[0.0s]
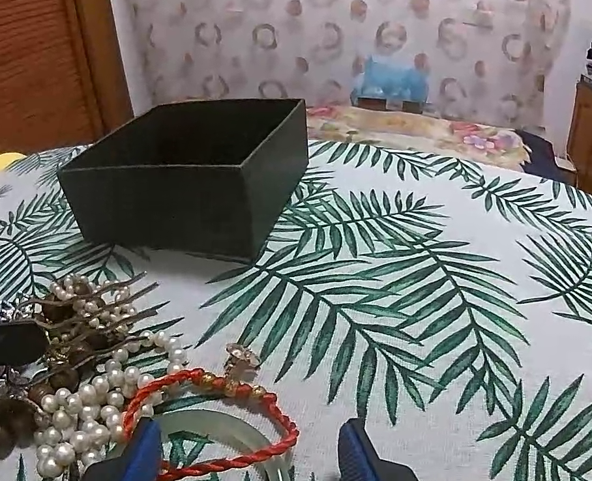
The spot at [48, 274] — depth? 0.23 m
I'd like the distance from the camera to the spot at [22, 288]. 0.22 m
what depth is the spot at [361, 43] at 1.87 m
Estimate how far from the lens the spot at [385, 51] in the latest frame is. 1.87 m
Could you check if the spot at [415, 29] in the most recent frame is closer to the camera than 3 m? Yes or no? yes
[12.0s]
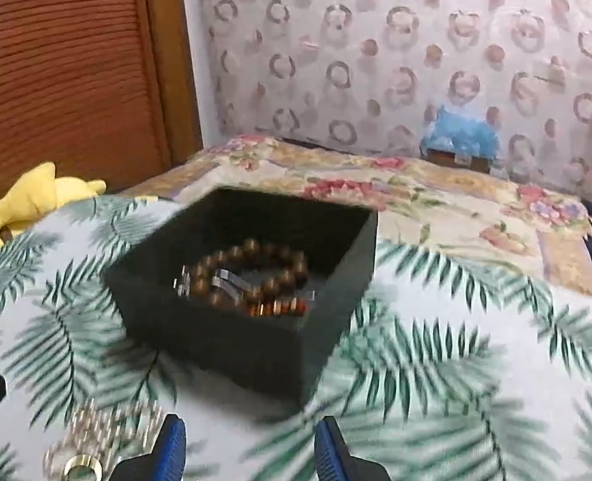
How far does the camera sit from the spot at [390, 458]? 0.17 m
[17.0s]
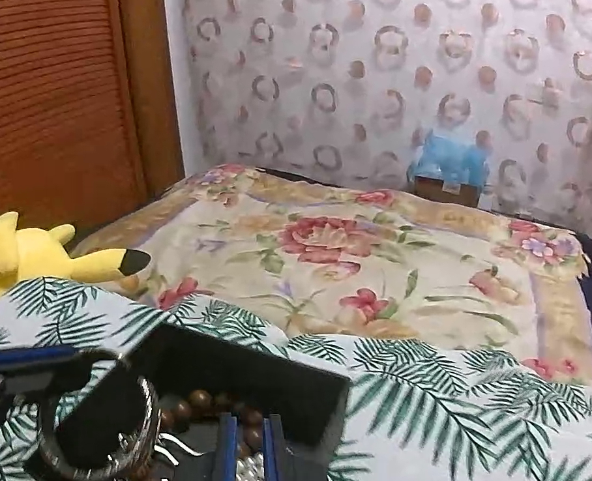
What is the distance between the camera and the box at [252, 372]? 0.22 m
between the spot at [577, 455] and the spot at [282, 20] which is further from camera the spot at [282, 20]
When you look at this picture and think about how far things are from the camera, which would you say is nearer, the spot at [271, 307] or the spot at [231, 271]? the spot at [271, 307]
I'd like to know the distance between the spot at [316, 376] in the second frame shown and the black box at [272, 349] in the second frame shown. 0.04 m
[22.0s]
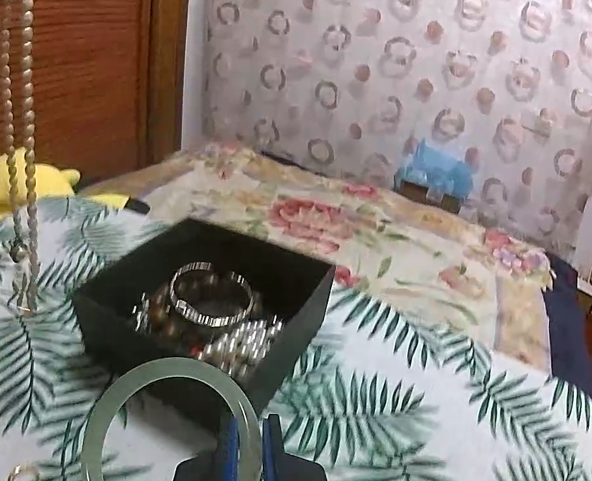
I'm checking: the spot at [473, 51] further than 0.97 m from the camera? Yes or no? yes
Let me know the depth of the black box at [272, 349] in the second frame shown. 0.18 m
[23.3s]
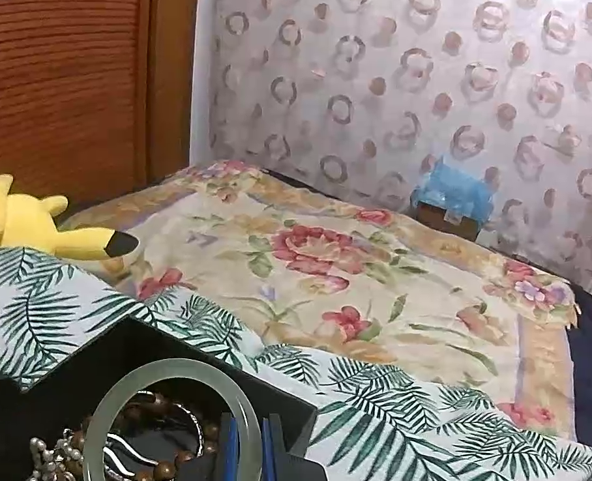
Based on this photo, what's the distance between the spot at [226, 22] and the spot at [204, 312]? 1.91 m
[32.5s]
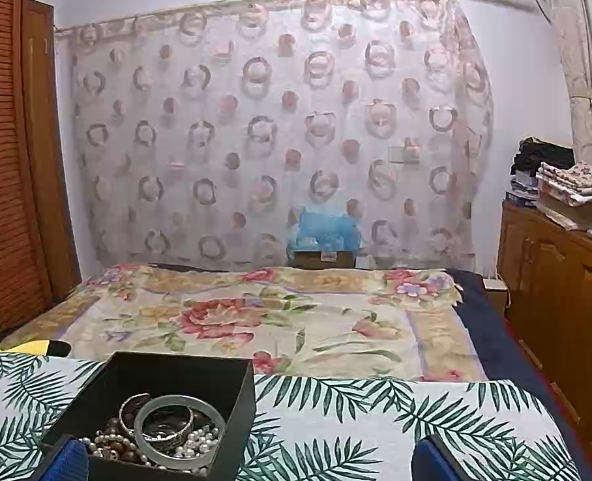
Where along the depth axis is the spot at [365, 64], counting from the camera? 1.94 m
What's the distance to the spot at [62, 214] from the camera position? 2.10 m
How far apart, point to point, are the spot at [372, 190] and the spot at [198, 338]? 1.36 m
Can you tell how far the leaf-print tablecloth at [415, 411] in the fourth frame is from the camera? 0.24 m
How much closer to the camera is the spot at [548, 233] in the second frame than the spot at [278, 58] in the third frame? 0.94 m
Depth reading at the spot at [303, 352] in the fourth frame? 0.27 m
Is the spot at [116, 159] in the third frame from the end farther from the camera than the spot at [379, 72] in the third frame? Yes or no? no
